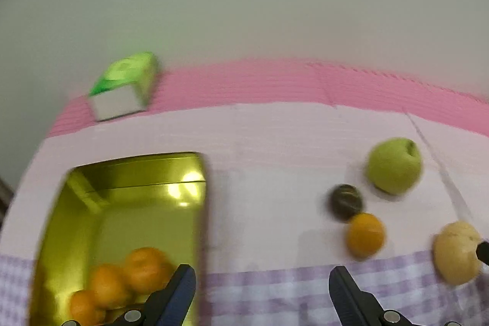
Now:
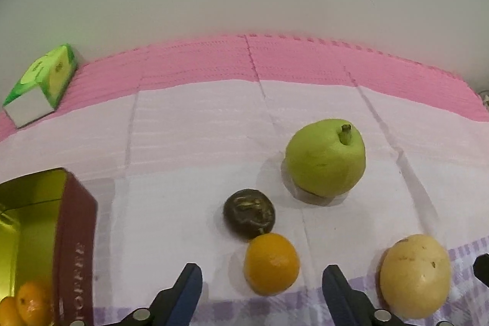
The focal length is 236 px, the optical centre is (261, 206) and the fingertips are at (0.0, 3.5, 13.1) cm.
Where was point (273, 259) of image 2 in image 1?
[371, 230]
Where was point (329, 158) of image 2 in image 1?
[399, 165]
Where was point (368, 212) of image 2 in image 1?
[423, 208]
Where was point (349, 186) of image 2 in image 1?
[411, 187]
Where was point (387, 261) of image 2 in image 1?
[439, 241]
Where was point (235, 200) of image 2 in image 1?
[338, 189]
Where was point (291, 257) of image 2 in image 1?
[380, 228]
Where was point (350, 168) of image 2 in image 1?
[413, 173]
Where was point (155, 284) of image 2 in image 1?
[274, 253]
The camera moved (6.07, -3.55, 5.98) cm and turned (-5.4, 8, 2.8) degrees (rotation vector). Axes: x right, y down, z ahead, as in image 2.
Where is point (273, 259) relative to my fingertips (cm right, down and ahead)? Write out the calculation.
Match in image 1: (371, 230)
Lens distortion: too large to triangulate
Estimated depth ≈ 14.1 cm
Right of the camera ≈ 0.8 cm
Down from the camera ≈ 3.3 cm
From the fingertips = (right, down, depth) − fingertips = (0.8, 3.3, 14.1) − (0.0, 3.5, 13.1) = (0.8, -0.2, 1.0) cm
Would the fingertips close on that exact spot? maybe
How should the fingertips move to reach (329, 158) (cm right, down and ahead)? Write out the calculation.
Match in image 1: (399, 165)
Lens distortion: too large to triangulate
Estimated depth ≈ 15.4 cm
Right of the camera ≈ 4.6 cm
Down from the camera ≈ -3.2 cm
From the fingertips = (right, down, depth) − fingertips = (4.6, -3.2, 15.4) − (0.0, 3.5, 13.1) = (4.6, -6.7, 2.3) cm
Would the fingertips close on that exact spot? no
